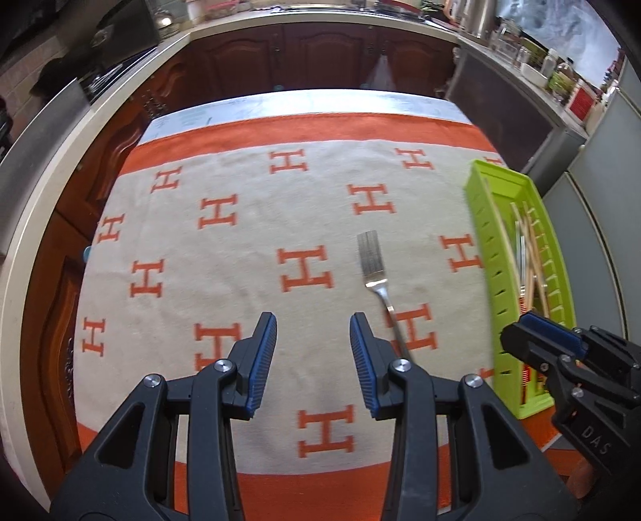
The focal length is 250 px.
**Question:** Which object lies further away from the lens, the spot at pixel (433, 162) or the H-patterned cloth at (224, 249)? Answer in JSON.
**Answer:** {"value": "spot at pixel (433, 162)"}

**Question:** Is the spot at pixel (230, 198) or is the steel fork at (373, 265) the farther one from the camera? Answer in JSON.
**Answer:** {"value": "spot at pixel (230, 198)"}

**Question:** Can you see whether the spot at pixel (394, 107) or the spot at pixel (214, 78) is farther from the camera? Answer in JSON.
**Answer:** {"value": "spot at pixel (214, 78)"}

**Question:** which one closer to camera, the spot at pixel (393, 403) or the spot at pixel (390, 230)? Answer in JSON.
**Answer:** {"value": "spot at pixel (393, 403)"}

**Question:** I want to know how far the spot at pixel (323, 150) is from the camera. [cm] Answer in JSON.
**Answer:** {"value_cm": 30.9}

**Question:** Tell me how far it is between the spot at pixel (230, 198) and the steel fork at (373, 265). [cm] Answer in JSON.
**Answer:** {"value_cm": 17.5}

